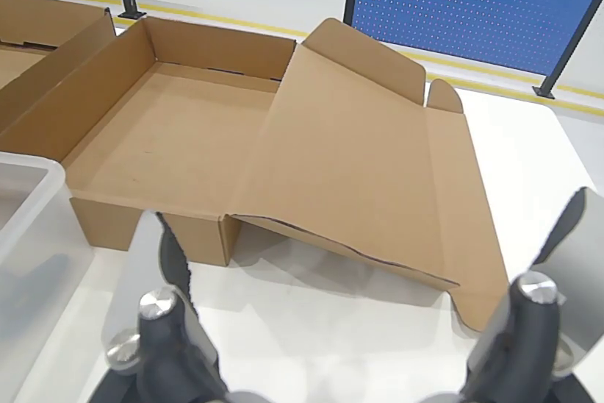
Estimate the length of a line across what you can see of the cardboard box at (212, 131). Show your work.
Physical size ≈ 48.2 cm
Edges: (45, 94), (484, 192)
Apparent size = √((484 − 45)² + (192 − 94)²) = 450 px
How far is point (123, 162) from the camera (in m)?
0.37
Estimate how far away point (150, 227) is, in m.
0.10
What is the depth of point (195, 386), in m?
0.07
